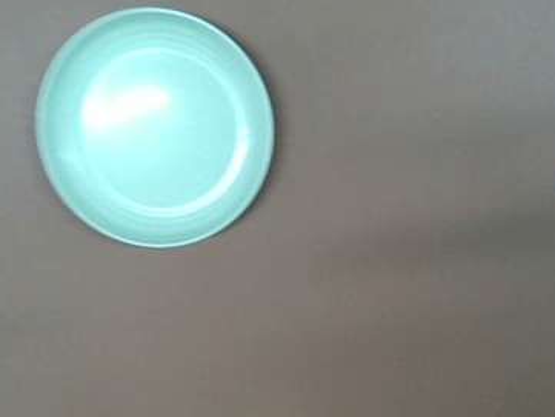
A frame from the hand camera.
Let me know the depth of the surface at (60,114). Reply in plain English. The surface at (60,114) lies at roughly 51.8 cm from the camera.
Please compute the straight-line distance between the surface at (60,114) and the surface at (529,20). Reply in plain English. As the crow flies, the surface at (60,114) to the surface at (529,20) is 41.0 cm.
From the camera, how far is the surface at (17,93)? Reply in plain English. Looking through the camera, the surface at (17,93) is about 52.9 cm away.
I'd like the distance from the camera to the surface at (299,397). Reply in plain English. The estimated depth of the surface at (299,397) from the camera is 58.0 cm.
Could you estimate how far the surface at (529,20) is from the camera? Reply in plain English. The surface at (529,20) sits 52.8 cm from the camera.
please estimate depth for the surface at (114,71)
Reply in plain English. The camera sees the surface at (114,71) at a depth of 52.1 cm.
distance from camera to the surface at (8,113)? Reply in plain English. The z-distance from the camera to the surface at (8,113) is 53.1 cm.
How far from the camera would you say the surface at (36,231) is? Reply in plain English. From the lens, the surface at (36,231) is about 54.8 cm away.
